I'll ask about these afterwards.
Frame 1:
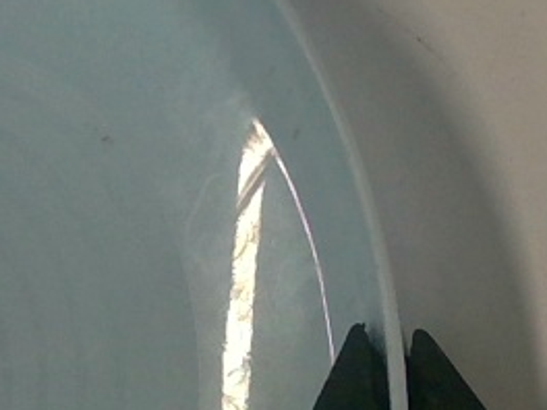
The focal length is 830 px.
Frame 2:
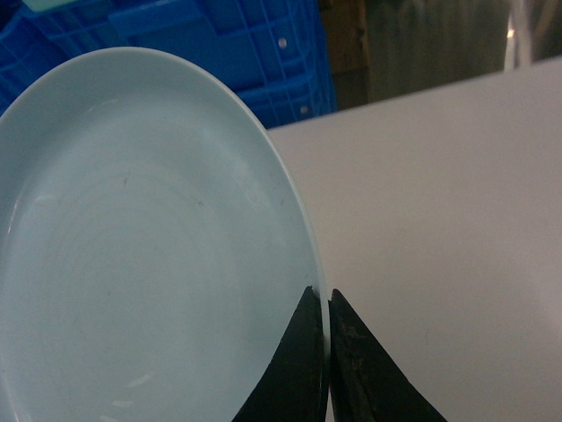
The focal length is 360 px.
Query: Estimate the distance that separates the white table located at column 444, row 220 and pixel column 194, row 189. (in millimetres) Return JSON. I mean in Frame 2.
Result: {"estimate_mm": 310}
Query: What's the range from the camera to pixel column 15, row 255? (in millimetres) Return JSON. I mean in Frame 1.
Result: {"estimate_mm": 128}
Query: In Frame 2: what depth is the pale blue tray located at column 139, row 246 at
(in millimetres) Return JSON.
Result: {"estimate_mm": 136}
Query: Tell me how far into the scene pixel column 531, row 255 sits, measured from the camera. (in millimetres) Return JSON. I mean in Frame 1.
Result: {"estimate_mm": 101}
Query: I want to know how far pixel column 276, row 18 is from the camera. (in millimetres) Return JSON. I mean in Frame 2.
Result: {"estimate_mm": 422}
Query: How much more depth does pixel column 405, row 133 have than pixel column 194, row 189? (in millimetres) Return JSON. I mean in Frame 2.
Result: {"estimate_mm": 319}
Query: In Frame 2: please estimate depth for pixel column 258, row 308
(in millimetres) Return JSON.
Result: {"estimate_mm": 113}
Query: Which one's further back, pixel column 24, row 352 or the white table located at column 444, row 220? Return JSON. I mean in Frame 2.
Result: {"estimate": "white table located at column 444, row 220"}
